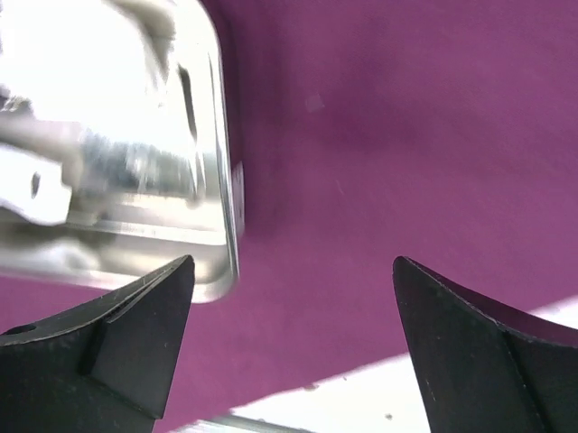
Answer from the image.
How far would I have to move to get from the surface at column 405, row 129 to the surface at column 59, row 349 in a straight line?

17.1 cm

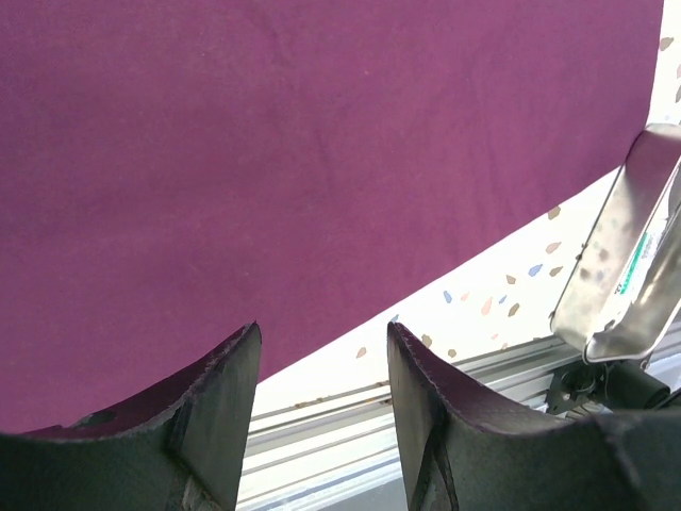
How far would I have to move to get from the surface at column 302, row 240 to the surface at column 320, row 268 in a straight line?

2.5 cm

